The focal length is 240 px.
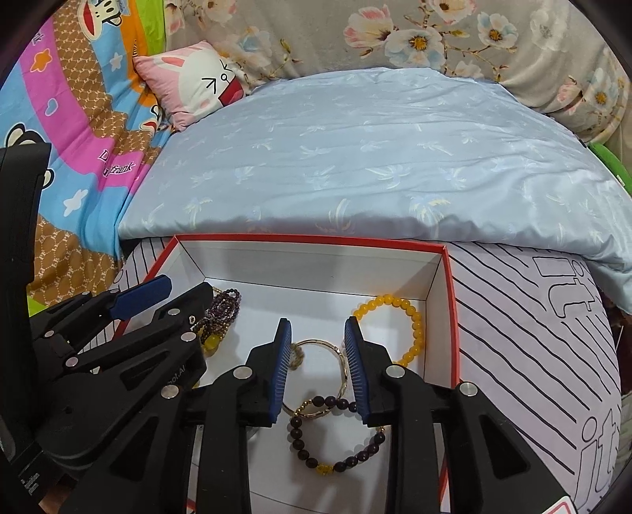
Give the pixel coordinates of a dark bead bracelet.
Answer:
(336, 439)

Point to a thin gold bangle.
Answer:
(317,342)

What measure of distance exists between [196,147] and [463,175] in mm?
490

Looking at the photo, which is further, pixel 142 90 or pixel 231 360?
pixel 142 90

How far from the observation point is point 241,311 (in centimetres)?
21.1

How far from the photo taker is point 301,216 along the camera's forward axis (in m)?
0.23

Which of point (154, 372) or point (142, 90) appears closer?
point (154, 372)

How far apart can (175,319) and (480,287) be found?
229mm

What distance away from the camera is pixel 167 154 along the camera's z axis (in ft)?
1.50

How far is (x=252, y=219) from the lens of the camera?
241 millimetres

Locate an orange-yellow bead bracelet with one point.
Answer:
(399, 316)

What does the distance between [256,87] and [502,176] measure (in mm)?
924

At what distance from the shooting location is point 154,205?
0.30 metres

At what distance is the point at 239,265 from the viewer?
0.21m

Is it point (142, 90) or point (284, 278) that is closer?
point (284, 278)

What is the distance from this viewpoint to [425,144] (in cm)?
29.4

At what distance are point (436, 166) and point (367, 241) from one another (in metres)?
0.18

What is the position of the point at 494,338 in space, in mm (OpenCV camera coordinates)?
(142, 58, 152)

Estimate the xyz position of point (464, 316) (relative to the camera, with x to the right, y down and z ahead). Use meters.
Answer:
(0.120, 0.041, 0.171)

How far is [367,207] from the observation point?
0.723 ft
